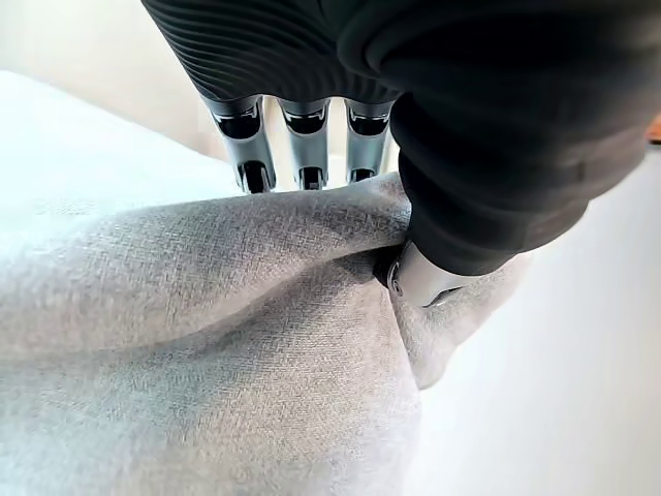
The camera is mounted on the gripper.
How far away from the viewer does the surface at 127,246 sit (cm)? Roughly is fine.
8 cm.
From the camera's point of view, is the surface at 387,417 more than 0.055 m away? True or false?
True.
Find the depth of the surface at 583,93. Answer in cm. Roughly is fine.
5 cm.
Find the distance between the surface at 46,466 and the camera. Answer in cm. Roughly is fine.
9 cm.
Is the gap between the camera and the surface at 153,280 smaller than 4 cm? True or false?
False.
